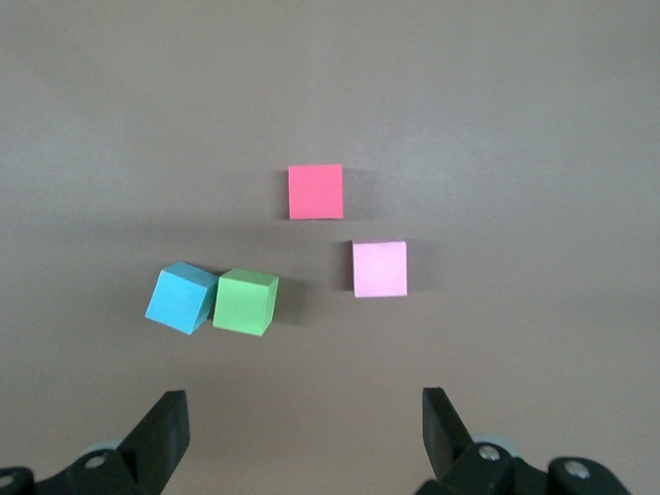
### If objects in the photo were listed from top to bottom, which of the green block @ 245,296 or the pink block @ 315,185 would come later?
the green block

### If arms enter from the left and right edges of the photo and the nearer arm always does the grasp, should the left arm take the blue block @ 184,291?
yes

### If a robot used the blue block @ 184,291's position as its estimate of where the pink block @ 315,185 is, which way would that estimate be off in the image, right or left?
left

